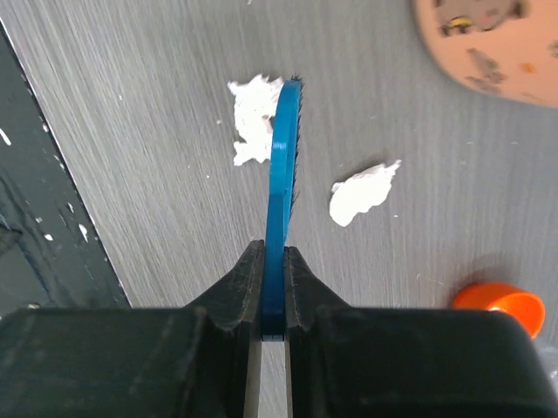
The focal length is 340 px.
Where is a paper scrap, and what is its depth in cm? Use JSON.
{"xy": [364, 191], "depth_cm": 34.4}
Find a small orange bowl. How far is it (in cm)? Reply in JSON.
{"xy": [524, 304], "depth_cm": 40.8}
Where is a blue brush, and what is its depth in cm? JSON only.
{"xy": [285, 130], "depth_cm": 14.9}
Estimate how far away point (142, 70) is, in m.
0.26
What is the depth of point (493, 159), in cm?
36.7
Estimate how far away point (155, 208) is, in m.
0.31
